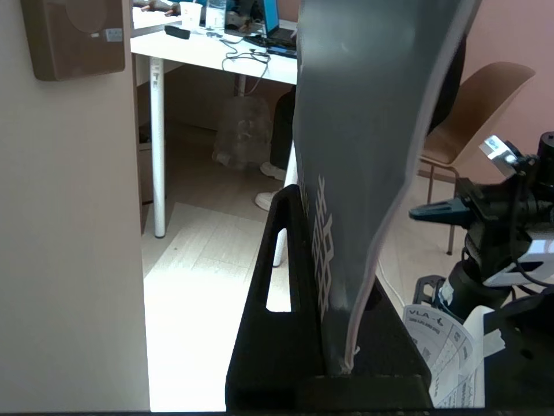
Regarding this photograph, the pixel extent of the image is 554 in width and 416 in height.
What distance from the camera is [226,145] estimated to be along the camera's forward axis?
198.6 cm

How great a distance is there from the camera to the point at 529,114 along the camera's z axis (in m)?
1.986

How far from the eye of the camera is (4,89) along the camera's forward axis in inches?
10.27

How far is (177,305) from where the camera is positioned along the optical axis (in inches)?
48.04

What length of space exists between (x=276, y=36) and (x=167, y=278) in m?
0.969

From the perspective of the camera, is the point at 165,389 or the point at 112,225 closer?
the point at 112,225

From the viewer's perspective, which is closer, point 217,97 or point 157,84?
point 157,84

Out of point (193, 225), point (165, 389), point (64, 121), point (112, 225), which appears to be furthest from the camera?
point (193, 225)

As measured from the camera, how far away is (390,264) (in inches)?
64.01

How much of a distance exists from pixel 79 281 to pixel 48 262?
0.171 feet

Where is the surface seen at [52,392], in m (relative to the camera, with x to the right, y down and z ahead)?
(-0.258, 0.212, 0.415)

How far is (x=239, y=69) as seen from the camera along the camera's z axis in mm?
1054

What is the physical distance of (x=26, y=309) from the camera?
34.5 cm

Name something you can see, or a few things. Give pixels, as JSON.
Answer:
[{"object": "sign", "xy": [360, 145]}]

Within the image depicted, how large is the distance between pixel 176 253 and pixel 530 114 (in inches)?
75.60

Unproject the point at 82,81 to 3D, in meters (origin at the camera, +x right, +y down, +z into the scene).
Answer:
(-0.168, -0.109, 0.320)

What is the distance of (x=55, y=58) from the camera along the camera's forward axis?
10.74 inches

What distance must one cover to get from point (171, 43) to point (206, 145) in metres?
1.099
